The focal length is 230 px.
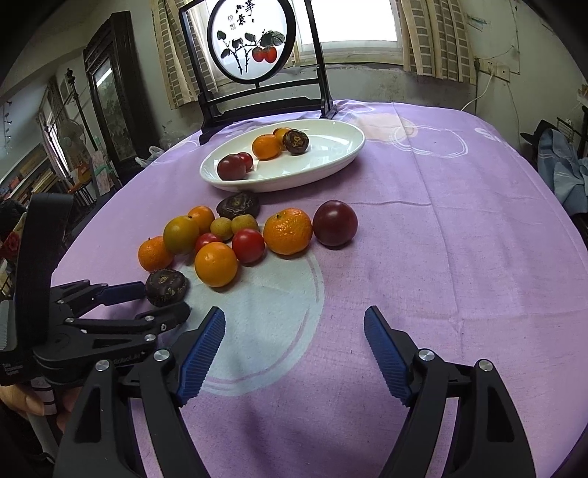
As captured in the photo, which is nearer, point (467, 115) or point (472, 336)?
point (472, 336)

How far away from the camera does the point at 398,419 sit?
93 mm

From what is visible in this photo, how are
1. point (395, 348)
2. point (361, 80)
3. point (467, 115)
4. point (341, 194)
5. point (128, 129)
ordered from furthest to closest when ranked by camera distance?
point (128, 129), point (361, 80), point (467, 115), point (341, 194), point (395, 348)

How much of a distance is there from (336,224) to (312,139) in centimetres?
25.7

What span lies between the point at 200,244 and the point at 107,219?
34.1 centimetres

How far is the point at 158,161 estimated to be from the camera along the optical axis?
1.603ft

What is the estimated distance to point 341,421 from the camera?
0.10 m

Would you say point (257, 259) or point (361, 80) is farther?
point (361, 80)

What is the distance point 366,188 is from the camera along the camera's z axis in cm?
25.0

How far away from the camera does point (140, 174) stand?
462mm

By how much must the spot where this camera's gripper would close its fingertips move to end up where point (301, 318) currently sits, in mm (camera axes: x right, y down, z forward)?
(4, 12, 27)

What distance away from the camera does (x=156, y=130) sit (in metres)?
1.28

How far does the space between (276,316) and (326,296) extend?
0.04 m

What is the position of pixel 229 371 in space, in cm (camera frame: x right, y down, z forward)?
(-4.5, 8.3, 13.5)

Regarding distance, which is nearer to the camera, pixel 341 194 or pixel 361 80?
pixel 341 194

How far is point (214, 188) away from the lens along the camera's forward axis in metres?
0.32

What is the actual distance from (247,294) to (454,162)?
0.33 meters

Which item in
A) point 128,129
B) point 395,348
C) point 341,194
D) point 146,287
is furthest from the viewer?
point 128,129

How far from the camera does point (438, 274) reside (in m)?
0.15

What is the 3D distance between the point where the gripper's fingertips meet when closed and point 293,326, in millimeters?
30

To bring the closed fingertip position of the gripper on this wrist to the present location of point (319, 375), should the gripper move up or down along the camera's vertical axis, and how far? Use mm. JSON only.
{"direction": "down", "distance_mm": 41}

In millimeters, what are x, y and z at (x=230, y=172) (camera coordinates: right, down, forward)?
(-85, -102, 277)

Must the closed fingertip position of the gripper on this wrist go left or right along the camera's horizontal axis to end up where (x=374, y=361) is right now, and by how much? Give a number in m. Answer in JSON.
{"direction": "right", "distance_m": 0.048}

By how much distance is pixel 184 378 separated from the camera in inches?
2.51

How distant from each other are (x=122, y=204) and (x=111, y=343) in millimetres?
412

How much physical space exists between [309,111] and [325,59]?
62.4cm

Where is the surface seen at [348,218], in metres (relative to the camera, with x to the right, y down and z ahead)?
(0.043, -0.026, 0.178)
